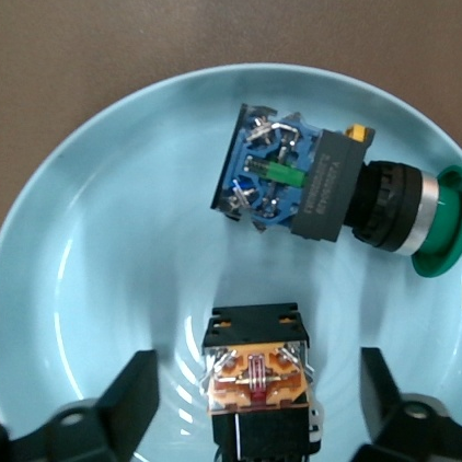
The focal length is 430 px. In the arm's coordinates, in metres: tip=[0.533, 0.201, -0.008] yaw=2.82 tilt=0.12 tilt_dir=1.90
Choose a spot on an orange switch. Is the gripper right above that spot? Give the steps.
Orange switch: at (258, 380)
Going straight down, the gripper lands at: (260, 364)
Error right in the image: about 0.000 m
Error up in the image: about 0.010 m, ignoring height (the point only appears below the landing spot because of the viewpoint)
Image right, in the arm's axes = (cos(yaw), sin(yaw)) = (cos(2.82), sin(2.82)) = (-0.949, 0.316)
Image up, in the arm's axes = (-sin(yaw), cos(yaw)) = (-0.316, -0.949)
Move = error right * image right + error up * image up = 0.000 * (-0.949, 0.316) + 0.010 * (-0.316, -0.949) = (-0.003, -0.009) m
New position = tip + move = (0.533, 0.201) + (-0.003, -0.009) = (0.530, 0.192) m
Length of the move = sqrt((-0.003)^2 + (-0.009)^2) = 0.009 m
Lined up (within 0.02 m)? 0.009 < 0.02, so yes
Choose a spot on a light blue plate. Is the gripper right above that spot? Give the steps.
Light blue plate: at (65, 265)
Going straight down, the gripper lands at: (260, 364)
Error right in the image: about -0.068 m
Error up in the image: about 0.043 m
Image right, in the arm's axes = (cos(yaw), sin(yaw)) = (cos(2.82), sin(2.82)) = (-0.949, 0.316)
Image up, in the arm's axes = (-sin(yaw), cos(yaw)) = (-0.316, -0.949)
Move = error right * image right + error up * image up = -0.068 * (-0.949, 0.316) + 0.043 * (-0.316, -0.949) = (0.051, -0.062) m
New position = tip + move = (0.533, 0.201) + (0.051, -0.062) = (0.584, 0.139) m
Length of the move = sqrt(0.051^2 + (-0.062)^2) = 0.080 m
Lined up (within 0.02 m)? 0.080 >= 0.02, so no
